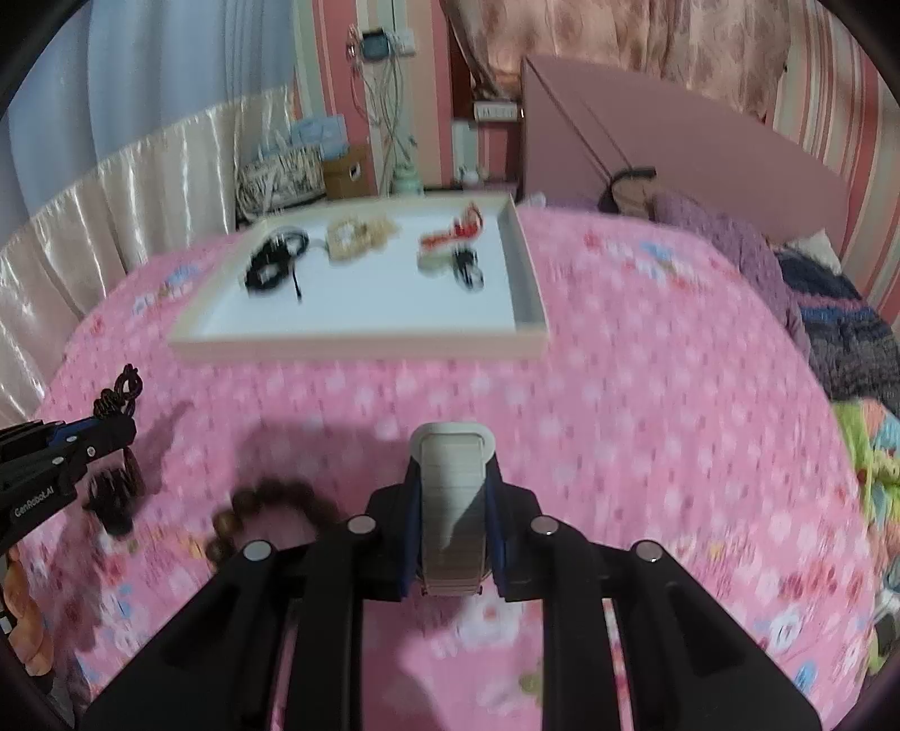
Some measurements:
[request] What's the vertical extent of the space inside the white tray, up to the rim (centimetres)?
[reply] 3.1
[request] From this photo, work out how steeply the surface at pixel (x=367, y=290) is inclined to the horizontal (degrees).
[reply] 1
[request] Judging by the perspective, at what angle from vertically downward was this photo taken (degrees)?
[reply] 41
